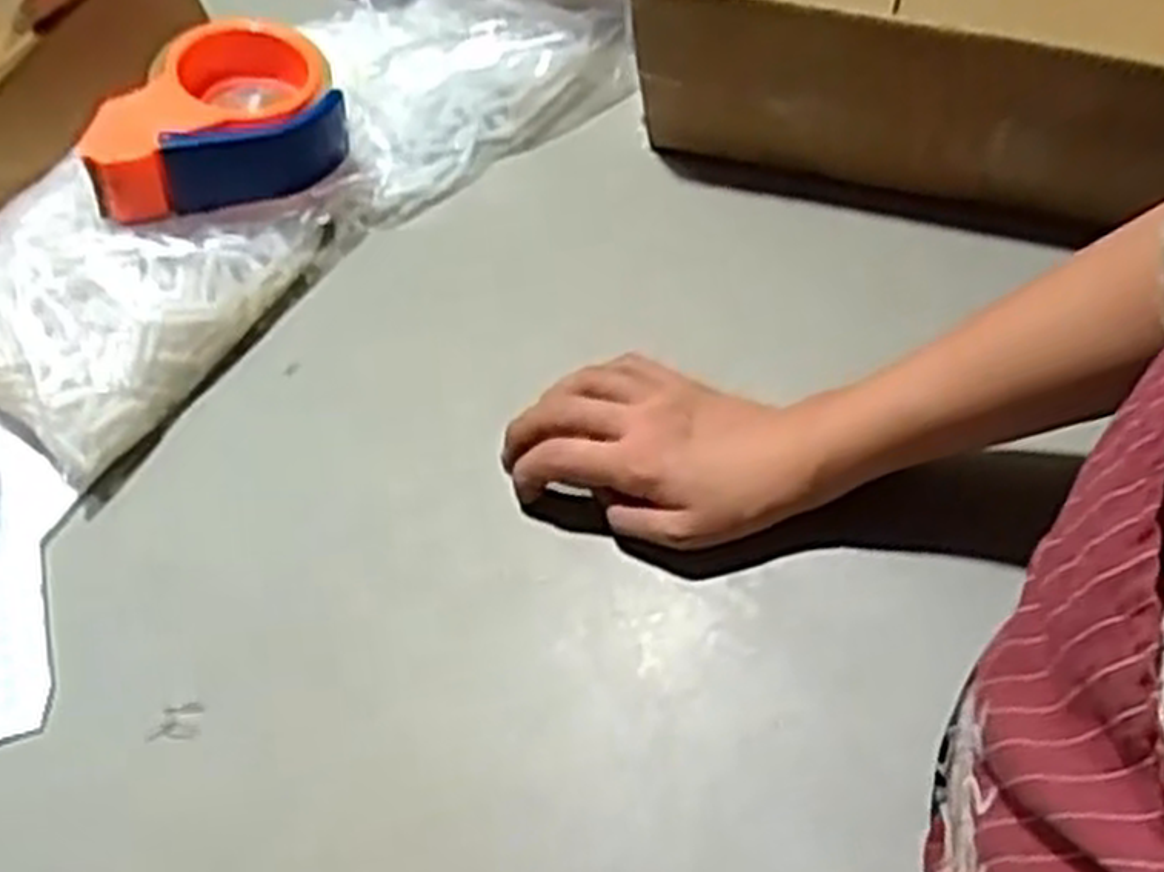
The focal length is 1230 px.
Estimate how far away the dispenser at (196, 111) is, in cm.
69.2
